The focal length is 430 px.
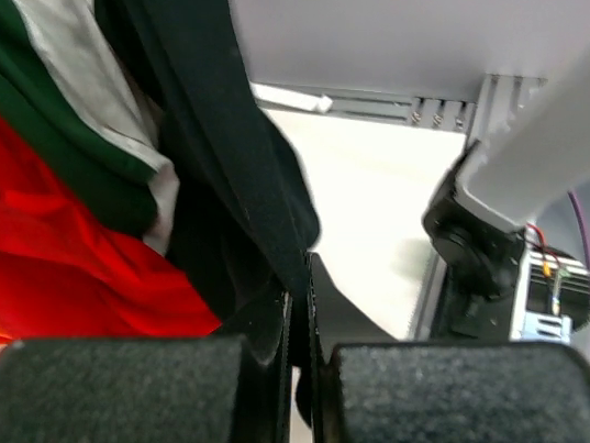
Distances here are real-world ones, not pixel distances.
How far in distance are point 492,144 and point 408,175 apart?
10.09 inches

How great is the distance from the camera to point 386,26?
1.914ft

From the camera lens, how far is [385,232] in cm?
49.4

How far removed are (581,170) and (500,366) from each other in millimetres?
255

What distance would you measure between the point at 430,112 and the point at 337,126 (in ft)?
0.44

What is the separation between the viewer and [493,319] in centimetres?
40.0

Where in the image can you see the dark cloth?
[225,164]

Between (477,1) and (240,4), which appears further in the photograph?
(240,4)

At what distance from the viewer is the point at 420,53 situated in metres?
0.60

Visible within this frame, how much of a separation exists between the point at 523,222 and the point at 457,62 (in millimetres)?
373

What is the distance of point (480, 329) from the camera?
1.304 feet

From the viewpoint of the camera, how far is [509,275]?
1.212 feet

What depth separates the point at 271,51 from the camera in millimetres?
701

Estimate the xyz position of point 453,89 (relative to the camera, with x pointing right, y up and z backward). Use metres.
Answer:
(0.230, 0.192, -0.612)

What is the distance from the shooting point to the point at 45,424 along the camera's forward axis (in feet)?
0.10

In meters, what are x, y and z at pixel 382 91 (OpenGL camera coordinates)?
(0.139, 0.205, -0.668)

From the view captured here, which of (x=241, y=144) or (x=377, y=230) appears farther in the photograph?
(x=377, y=230)
